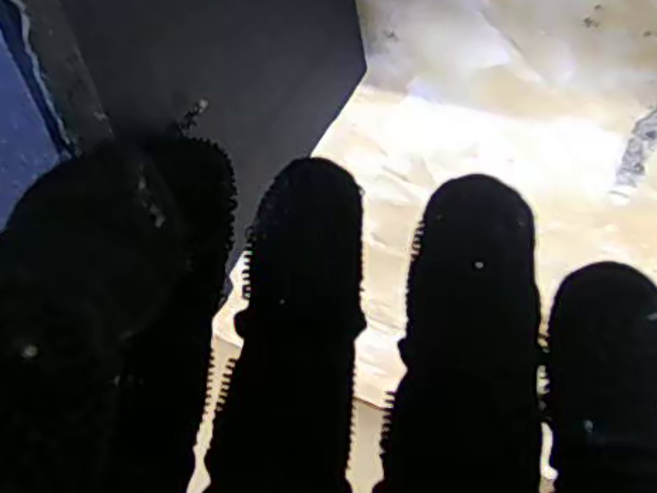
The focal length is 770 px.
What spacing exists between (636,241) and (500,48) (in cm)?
6.9

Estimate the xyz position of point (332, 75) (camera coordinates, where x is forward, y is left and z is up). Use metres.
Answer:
(0.193, 0.000, 0.042)

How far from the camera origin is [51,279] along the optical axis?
0.073 metres

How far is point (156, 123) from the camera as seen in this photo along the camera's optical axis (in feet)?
0.448

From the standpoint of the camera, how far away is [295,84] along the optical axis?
17.8cm

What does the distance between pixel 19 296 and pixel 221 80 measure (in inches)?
3.57

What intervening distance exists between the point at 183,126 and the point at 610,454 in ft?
0.294

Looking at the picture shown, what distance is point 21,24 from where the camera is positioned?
0.350 ft

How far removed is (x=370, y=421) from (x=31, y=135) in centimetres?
32.3

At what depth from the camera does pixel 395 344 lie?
0.343 metres

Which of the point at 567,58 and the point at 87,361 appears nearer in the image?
the point at 87,361

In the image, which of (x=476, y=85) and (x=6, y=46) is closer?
(x=6, y=46)

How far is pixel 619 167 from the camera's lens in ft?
0.673

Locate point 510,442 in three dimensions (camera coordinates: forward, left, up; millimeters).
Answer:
(122, -27, -30)

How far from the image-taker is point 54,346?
69mm

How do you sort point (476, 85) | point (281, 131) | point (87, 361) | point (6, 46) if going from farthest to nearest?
point (476, 85), point (281, 131), point (6, 46), point (87, 361)

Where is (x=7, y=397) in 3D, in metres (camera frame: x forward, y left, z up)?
(0.064, 0.028, -0.013)

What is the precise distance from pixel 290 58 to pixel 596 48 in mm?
67

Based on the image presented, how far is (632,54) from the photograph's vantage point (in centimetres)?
17.8

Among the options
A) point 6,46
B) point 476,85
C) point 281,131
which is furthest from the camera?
point 476,85

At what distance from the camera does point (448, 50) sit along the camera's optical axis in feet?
0.655

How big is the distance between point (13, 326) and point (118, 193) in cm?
2.7
